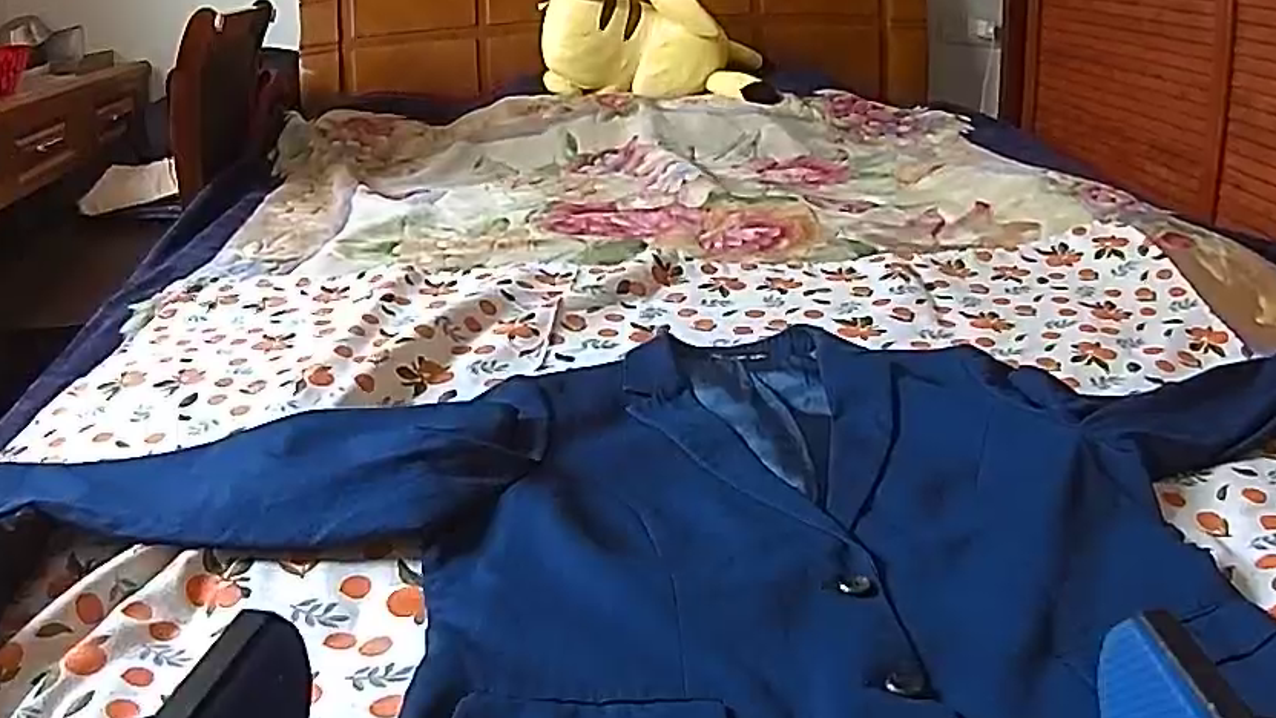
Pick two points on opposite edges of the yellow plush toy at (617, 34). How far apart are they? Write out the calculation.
Physical size ≈ 37.1 cm
Endpoints: (542, 33), (726, 36)
Size in the image = √((726 - 542)² + (36 - 33)²) = 184 px
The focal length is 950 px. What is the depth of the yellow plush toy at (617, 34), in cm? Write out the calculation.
Distance from the camera = focal length · physical size / size in the image = 950 · 37.1 / 184 = 191.5 cm
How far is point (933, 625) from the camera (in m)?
0.463
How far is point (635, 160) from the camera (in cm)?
153.7
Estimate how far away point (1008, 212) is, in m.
1.170
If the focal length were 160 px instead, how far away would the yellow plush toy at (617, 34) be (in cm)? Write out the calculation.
Distance from the camera = focal length · physical size / size in the image = 160 · 37.1 / 184 = 32.3 cm
